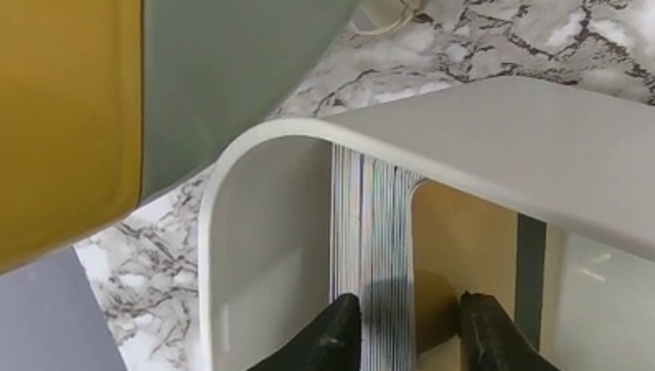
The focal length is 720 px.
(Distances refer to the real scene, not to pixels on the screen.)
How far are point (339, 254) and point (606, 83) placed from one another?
0.246 feet

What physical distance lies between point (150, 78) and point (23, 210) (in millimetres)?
27

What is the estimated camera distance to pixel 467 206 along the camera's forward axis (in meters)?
0.138

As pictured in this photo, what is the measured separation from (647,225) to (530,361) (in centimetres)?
2.6

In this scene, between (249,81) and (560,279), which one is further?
(560,279)

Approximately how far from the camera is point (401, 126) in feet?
0.421

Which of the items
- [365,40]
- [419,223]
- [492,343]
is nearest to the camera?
[492,343]

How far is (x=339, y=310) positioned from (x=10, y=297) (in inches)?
10.94

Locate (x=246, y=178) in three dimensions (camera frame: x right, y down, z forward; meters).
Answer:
(-0.014, -0.001, 0.134)

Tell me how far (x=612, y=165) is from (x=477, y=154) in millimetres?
23

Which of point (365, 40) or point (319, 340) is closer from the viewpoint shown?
point (319, 340)

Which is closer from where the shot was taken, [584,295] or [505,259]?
[505,259]

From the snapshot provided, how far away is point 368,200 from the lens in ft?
0.451

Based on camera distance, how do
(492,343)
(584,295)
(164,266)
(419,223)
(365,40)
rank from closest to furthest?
(492,343) → (419,223) → (584,295) → (365,40) → (164,266)

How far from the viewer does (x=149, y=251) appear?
0.308m

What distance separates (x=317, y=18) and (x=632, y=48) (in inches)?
2.84

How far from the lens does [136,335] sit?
1.093ft

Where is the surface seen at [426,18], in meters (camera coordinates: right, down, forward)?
(0.027, -0.044, 0.191)

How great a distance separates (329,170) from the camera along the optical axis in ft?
0.476

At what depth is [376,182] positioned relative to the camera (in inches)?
5.28

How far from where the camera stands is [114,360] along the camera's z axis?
383 millimetres

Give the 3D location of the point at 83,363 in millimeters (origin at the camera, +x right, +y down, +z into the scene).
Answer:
(-119, 89, 373)

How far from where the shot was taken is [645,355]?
0.168 meters
